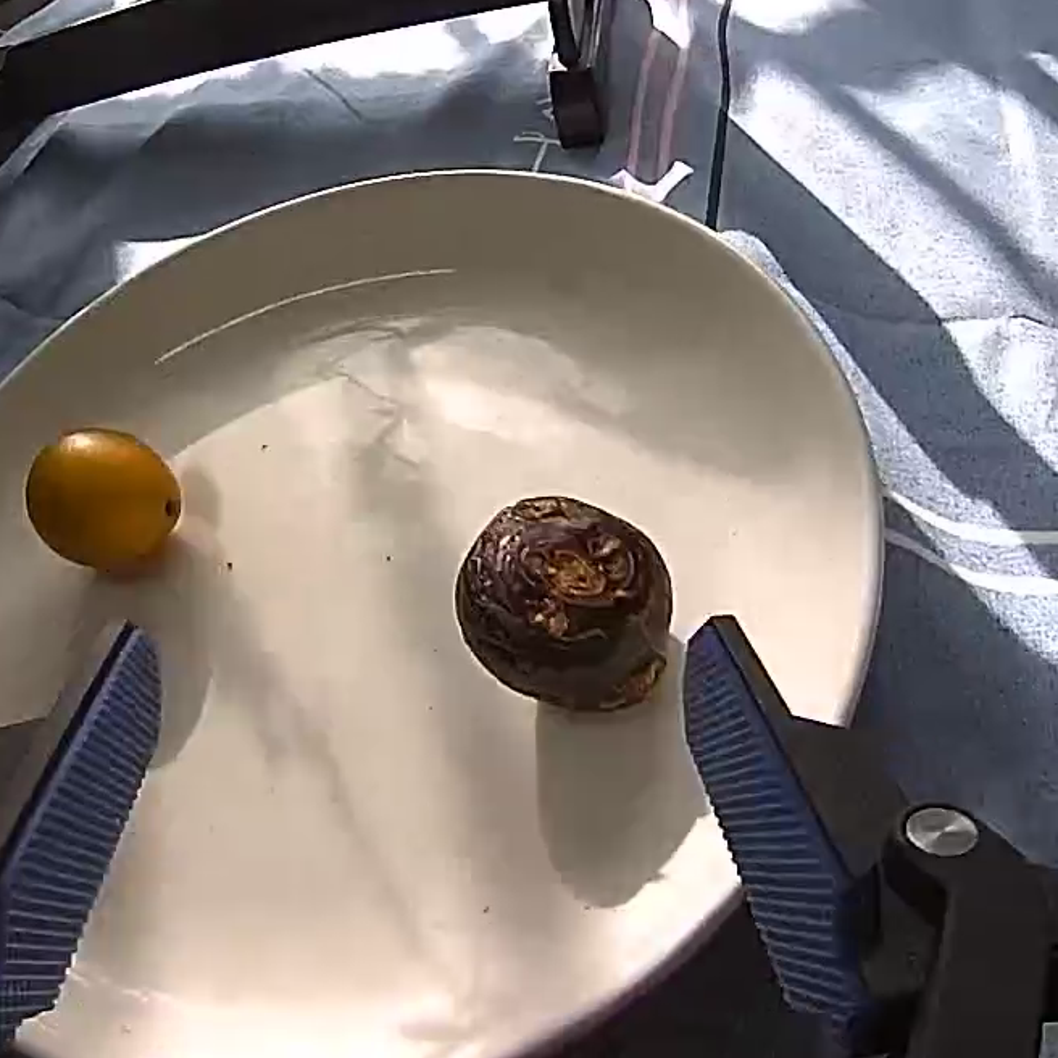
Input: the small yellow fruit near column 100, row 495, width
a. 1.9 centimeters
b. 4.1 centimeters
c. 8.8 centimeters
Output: b
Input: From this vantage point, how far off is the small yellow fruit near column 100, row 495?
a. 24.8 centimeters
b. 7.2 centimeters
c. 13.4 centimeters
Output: a
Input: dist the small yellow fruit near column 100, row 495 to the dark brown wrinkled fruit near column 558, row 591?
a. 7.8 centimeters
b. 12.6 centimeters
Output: b
